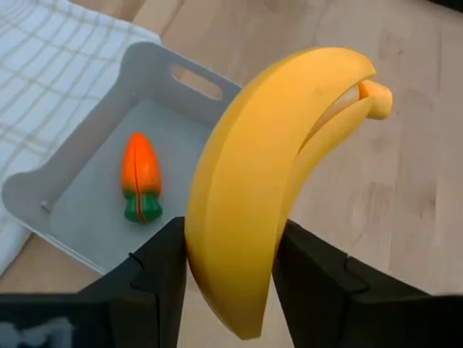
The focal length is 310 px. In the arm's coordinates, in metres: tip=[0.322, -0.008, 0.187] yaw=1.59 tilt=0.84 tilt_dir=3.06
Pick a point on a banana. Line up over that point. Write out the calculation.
Banana: at (280, 127)
Spot straight below the gripper: (227, 227)
Offset right in the picture ≈ 0.006 m
Offset up in the picture ≈ 0.015 m
Picture right, in the arm's axes = (cos(yaw), sin(yaw)) = (cos(1.59), sin(1.59)) = (-0.019, 1.000)
Picture up, in the arm's axes = (-sin(yaw), cos(yaw)) = (-1.000, -0.019)
Move = offset right × picture right + offset up × picture up = 0.006 × (-0.019, 1.000) + 0.015 × (-1.000, -0.019) = (-0.015, 0.006) m
New position = tip + move = (0.322, -0.008) + (-0.015, 0.006) = (0.307, -0.002) m
Length of the move = √((-0.015)² + 0.006²) = 0.016 m
Already lined up (within 0.02 m)? 0.016 < 0.02, so yes
